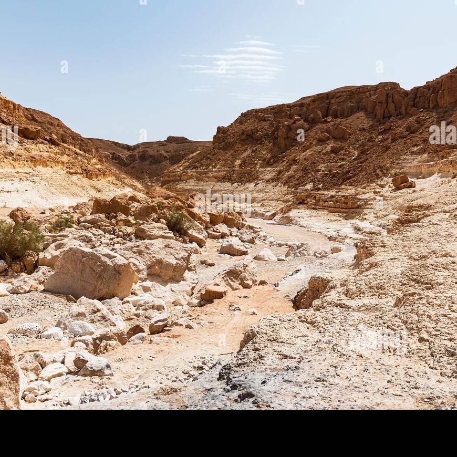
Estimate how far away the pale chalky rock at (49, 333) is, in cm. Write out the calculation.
Endpoints: (39, 334), (63, 334)
Real size ≈ 32.5 cm
Size in the image = 63 - 39 = 24 px
Focal length ≈ 390 px
Depth = focal length · real size / size in the image = 390 · 32.5 / 24 = 528.1 cm
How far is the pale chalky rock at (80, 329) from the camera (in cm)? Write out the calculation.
Endpoints: (66, 331), (94, 329)
Real size ≈ 38.5 cm
Size in the image = √((94 - 66)² + (331 - 329)²) = 28 px
Depth = focal length · real size / size in the image = 390 · 38.5 / 28 = 536.2 cm
